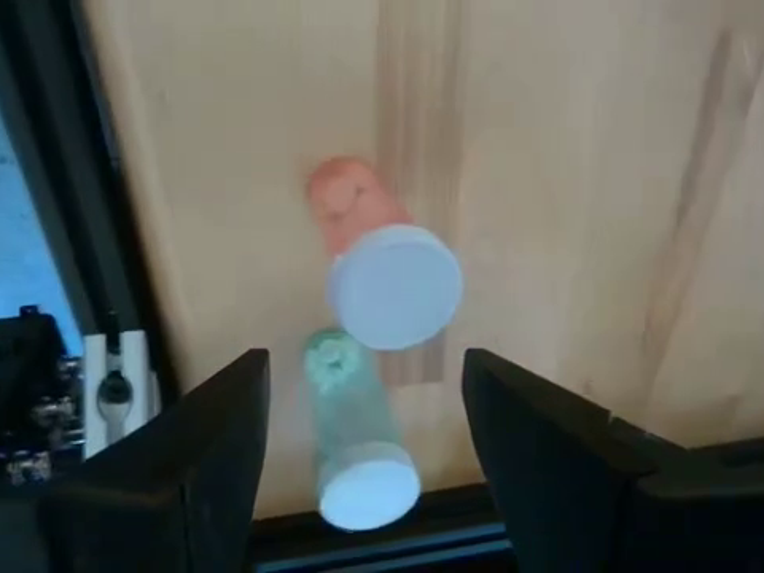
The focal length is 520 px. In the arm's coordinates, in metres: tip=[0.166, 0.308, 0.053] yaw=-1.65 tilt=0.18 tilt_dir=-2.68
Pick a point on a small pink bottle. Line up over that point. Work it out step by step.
Small pink bottle: pixel (397, 272)
Where the gripper would land: (340, 244)
Offset right in the picture ≈ 0.003 m
Offset up in the picture ≈ 0.022 m (measured parallel to the ground, though from here the point appears below the landing spot)
Picture right, in the arm's axes = (cos(yaw), sin(yaw)) = (cos(-1.65), sin(-1.65)) = (-0.079, -0.997)
Picture up, in the arm's axes = (-sin(yaw), cos(yaw)) = (0.997, -0.079)
Move = offset right · picture right + offset up · picture up = 0.003 · (-0.079, -0.997) + 0.022 · (0.997, -0.079) = (0.022, -0.005) m
Goal = tip + move = (0.166, 0.308) + (0.022, -0.005) = (0.188, 0.303) m
Distance to move = √(0.022² + (-0.005)²) = 0.023 m
Lined up to begin with (within 0.02 m)? 0.023 ≥ 0.02, so no
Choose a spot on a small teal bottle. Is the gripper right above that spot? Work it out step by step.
Small teal bottle: pixel (368, 479)
Where the gripper would land: (340, 244)
Offset right in the picture ≈ 0.001 m
Offset up in the picture ≈ -0.035 m
Picture right, in the arm's axes = (cos(yaw), sin(yaw)) = (cos(-1.65), sin(-1.65)) = (-0.079, -0.997)
Picture up, in the arm's axes = (-sin(yaw), cos(yaw)) = (0.997, -0.079)
Move = offset right · picture right + offset up · picture up = 0.001 · (-0.079, -0.997) + (-0.035) · (0.997, -0.079) = (-0.035, 0.002) m
Goal = tip + move = (0.166, 0.308) + (-0.035, 0.002) = (0.131, 0.310) m
Distance to move = √((-0.035)² + 0.002²) = 0.035 m
Lined up (within 0.02 m)? 0.035 ≥ 0.02, so no
